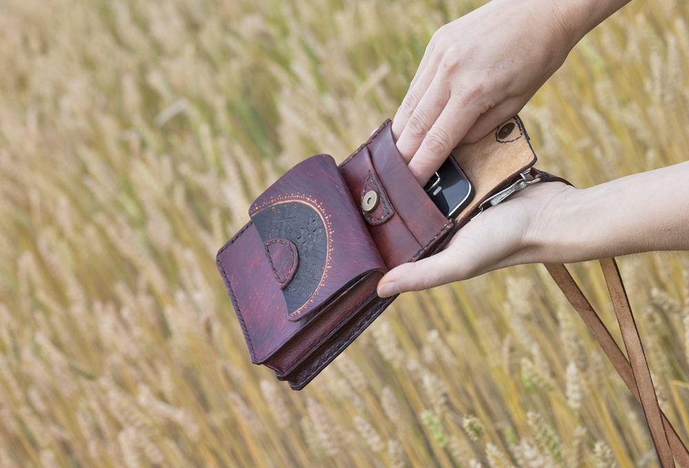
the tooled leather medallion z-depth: 626 millimetres
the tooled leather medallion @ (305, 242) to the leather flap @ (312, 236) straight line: 7 millimetres
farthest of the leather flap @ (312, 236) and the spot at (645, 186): The leather flap @ (312, 236)
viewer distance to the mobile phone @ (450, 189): 618 millimetres
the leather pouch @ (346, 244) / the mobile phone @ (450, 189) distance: 82 millimetres
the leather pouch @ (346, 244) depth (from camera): 610 millimetres
